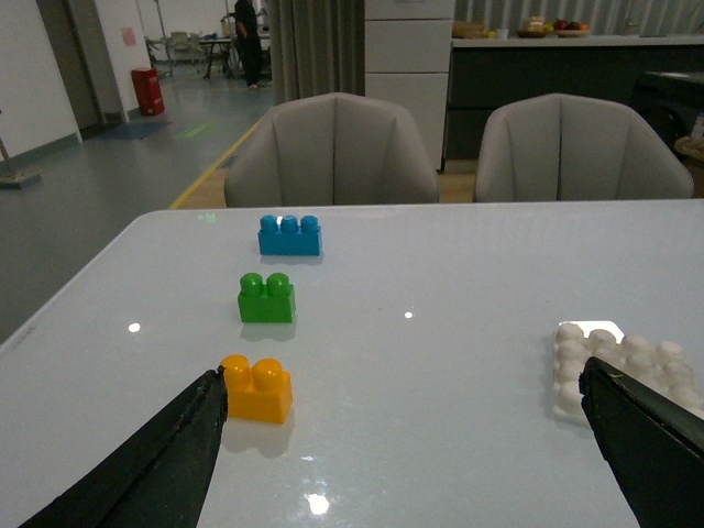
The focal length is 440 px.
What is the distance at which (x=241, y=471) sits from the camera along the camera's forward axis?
0.373 meters

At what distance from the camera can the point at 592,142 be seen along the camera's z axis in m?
1.016

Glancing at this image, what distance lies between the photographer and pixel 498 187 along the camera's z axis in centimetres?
97.7

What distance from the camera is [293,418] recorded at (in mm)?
419

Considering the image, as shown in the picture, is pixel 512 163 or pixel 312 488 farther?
pixel 512 163

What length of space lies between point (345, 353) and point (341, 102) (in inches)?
28.79

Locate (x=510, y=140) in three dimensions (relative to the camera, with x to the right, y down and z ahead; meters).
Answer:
(0.369, -0.303, 1.015)

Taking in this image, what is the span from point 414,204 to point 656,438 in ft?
2.996

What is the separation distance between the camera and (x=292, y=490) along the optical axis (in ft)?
1.174

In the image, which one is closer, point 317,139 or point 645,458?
point 645,458

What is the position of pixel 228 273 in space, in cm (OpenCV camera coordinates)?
(-18.6, 0.4, 66.3)

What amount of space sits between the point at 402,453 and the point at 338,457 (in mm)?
56

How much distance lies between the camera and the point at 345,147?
104.5cm

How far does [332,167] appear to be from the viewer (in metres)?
1.065

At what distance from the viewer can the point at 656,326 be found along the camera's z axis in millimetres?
529

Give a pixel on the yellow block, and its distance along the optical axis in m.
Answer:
(256, 389), 0.395 m

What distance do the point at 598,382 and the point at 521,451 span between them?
0.336m

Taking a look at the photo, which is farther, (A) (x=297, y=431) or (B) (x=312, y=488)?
(A) (x=297, y=431)
